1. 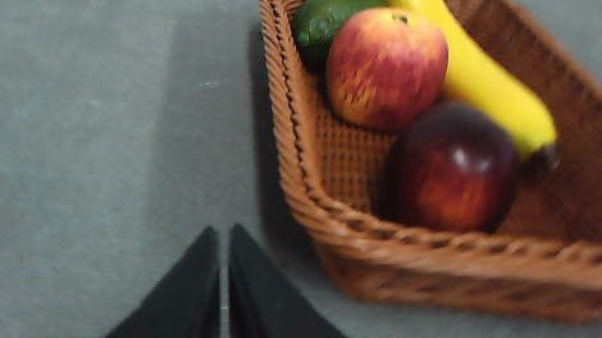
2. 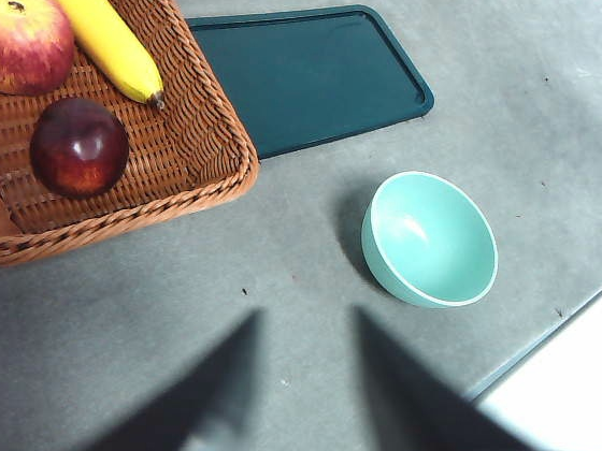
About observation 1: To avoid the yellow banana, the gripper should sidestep left.
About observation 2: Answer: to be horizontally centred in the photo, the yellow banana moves right.
